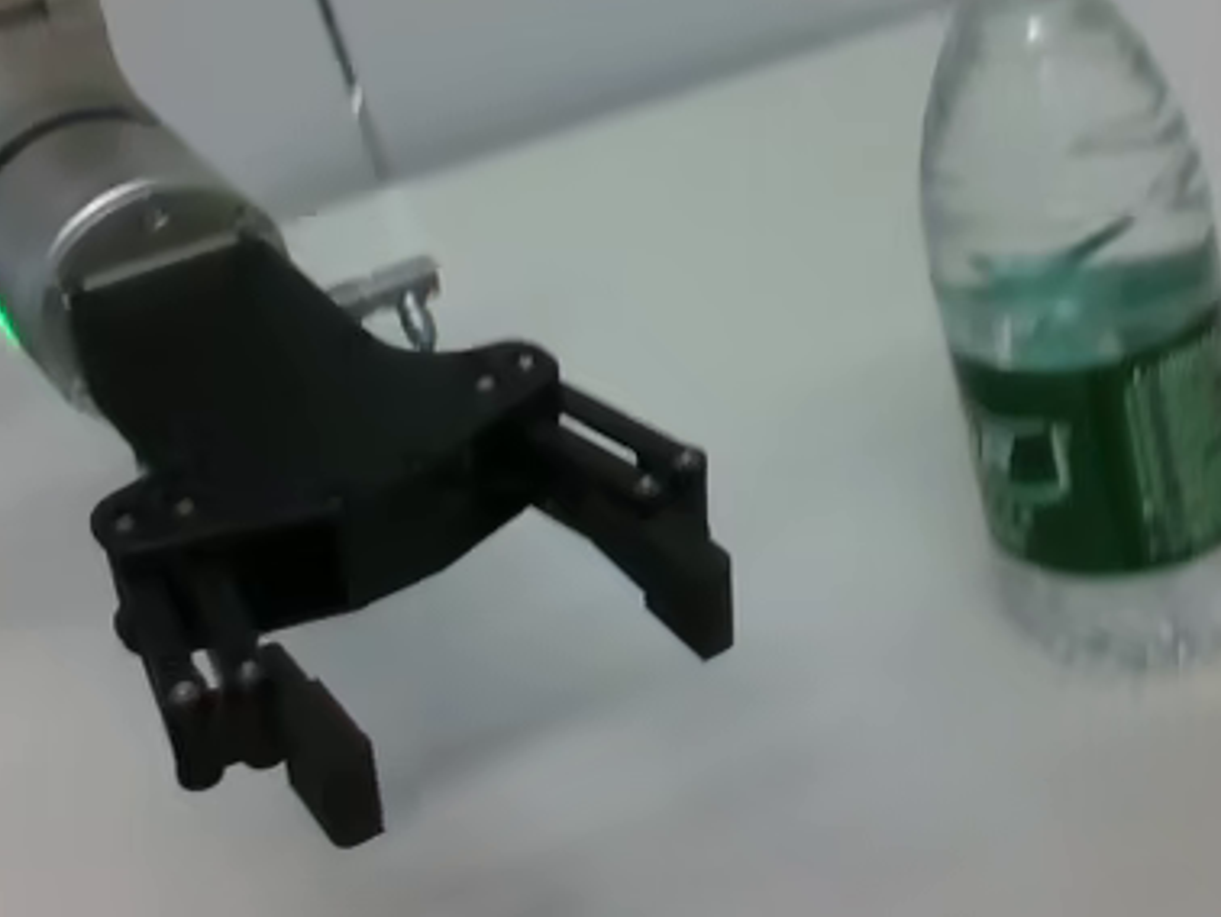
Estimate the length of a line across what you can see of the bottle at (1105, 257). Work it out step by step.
True span ≈ 5.7 cm
Opposite edges: (935, 284), (1216, 241)
Span in the image = sqrt((1216 - 935)^2 + (284 - 241)^2) = 284 px
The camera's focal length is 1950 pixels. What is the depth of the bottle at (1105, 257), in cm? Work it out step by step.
Distance = focal length * true span / span in the image = 1950 * 5.7 / 284 = 39.1 cm
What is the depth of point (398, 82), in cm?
85.5
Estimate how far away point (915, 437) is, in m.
0.548
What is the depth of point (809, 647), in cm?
47.1
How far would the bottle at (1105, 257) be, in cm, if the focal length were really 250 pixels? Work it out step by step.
Distance = focal length * true span / span in the image = 250 * 5.7 / 284 = 5.0 cm
